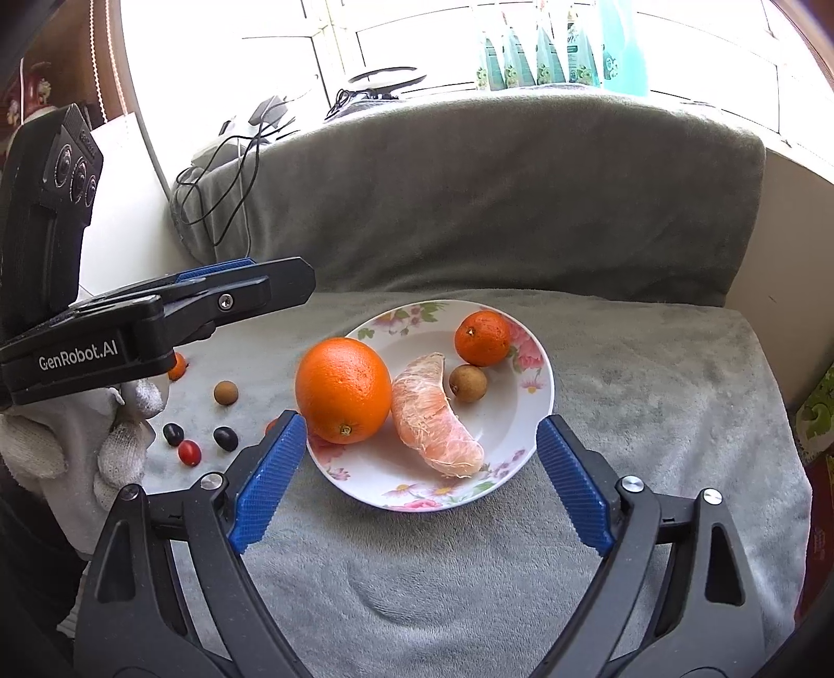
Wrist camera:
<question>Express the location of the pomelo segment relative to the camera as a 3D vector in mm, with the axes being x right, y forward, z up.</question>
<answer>5, 189, -58</answer>
